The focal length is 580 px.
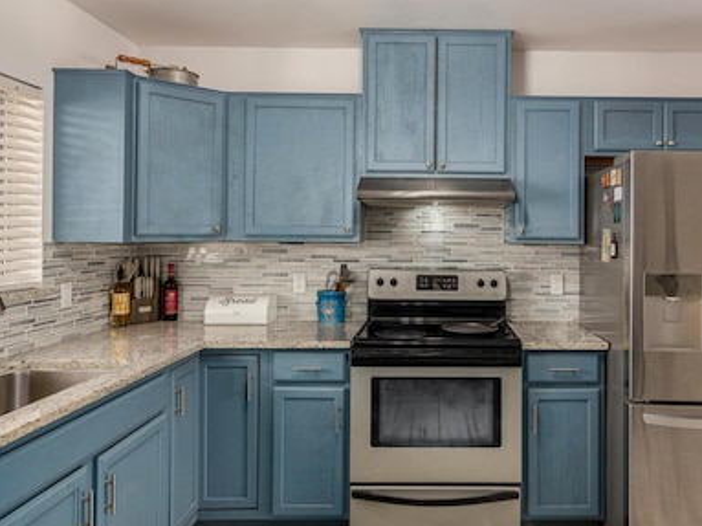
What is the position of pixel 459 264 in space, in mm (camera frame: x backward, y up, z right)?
(-3217, -9, 619)

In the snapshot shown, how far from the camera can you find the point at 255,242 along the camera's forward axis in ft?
11.0

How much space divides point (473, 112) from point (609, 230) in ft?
3.00

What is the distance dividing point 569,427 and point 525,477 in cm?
30

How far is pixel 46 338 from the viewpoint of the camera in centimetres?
278

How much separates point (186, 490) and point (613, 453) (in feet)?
6.19

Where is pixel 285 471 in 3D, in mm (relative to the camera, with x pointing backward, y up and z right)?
(-2786, -953, -284)

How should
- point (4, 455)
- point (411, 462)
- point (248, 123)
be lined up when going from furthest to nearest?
1. point (248, 123)
2. point (411, 462)
3. point (4, 455)

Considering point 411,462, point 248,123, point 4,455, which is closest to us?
point 4,455

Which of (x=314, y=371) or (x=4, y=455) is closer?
(x=4, y=455)

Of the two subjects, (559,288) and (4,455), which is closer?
(4,455)

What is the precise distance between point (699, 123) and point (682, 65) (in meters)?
0.49

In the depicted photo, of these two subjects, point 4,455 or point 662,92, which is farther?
point 662,92

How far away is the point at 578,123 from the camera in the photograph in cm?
284

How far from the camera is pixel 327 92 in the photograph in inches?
127

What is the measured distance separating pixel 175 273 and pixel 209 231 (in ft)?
1.69

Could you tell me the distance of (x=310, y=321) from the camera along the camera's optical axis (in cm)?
332

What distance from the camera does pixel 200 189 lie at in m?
3.05

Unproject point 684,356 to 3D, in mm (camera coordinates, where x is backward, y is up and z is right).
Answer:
(-2216, -387, 1368)

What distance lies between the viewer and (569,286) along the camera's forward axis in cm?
315

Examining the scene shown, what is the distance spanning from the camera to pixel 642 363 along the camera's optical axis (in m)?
2.26

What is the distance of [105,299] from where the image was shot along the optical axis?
319 centimetres

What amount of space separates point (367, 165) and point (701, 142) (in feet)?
5.79
